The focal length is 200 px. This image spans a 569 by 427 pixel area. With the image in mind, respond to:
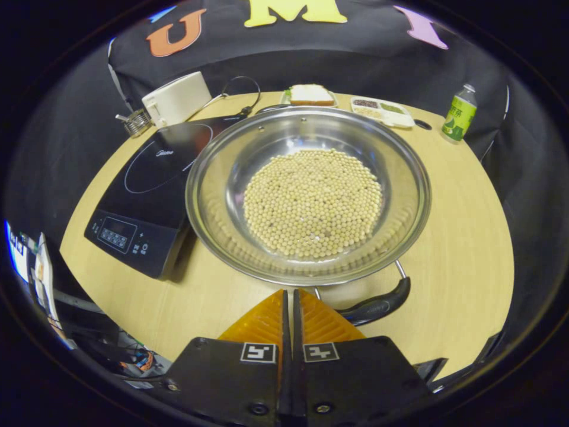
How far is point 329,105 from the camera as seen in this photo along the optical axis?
0.390 metres

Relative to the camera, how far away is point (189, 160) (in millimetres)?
266

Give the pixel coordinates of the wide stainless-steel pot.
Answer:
[308, 196]

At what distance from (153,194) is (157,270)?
131mm

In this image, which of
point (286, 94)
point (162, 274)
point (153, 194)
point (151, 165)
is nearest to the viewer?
point (162, 274)

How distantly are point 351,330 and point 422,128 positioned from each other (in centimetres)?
52.8

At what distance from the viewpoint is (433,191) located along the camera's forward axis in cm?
24.4

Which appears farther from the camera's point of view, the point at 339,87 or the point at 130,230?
the point at 339,87

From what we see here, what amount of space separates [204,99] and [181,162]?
1.480ft

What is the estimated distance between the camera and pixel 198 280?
0.211 metres

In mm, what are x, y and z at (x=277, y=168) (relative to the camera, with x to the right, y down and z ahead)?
(-11, -72, 262)

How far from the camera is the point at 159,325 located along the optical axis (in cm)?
17.3

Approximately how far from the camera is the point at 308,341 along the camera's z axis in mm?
76

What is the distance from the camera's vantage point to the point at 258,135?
25.6 centimetres

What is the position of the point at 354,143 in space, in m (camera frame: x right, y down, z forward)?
(0.103, -0.117, 0.251)

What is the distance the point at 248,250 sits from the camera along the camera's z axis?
0.187 metres

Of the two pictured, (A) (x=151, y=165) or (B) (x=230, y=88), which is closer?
(A) (x=151, y=165)

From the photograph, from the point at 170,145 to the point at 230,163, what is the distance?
0.583 feet

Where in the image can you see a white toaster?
(176, 98)
